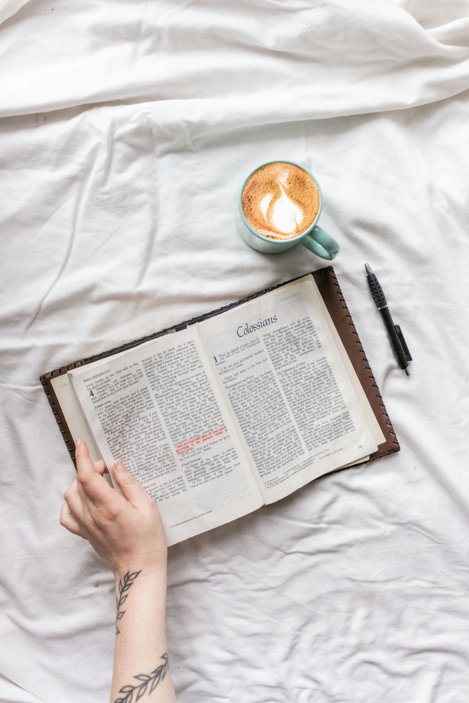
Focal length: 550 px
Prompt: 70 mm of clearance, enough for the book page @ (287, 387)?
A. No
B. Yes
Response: A

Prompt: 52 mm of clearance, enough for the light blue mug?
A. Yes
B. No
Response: B

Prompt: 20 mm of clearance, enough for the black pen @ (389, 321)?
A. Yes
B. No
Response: A

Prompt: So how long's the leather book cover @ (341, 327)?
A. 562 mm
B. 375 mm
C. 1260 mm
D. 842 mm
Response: B

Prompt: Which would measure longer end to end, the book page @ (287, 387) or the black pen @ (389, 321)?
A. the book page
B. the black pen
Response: A

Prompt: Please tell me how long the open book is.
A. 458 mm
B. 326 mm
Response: B

